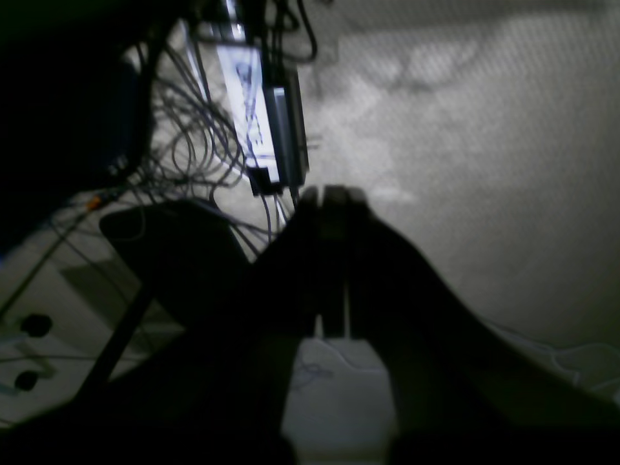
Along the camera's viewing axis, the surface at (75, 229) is eighty-eight centimetres out.
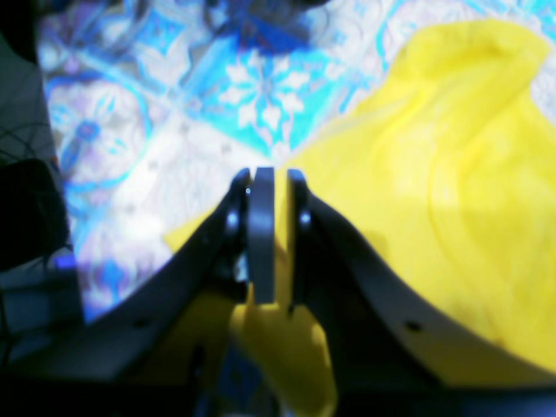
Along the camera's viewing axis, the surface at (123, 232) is twenty-one centimetres out.
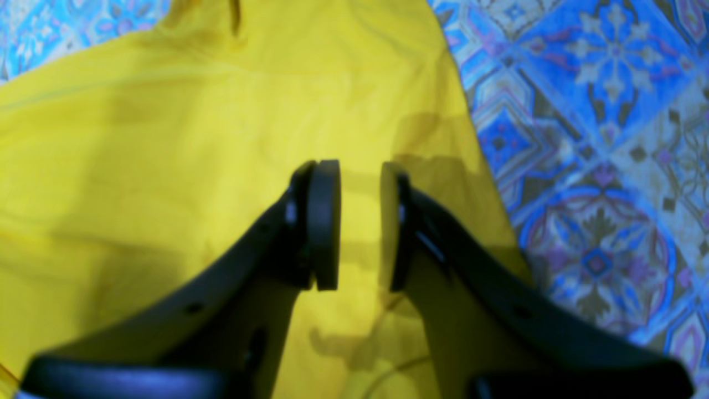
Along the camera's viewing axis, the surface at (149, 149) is twenty-three centimetres out.
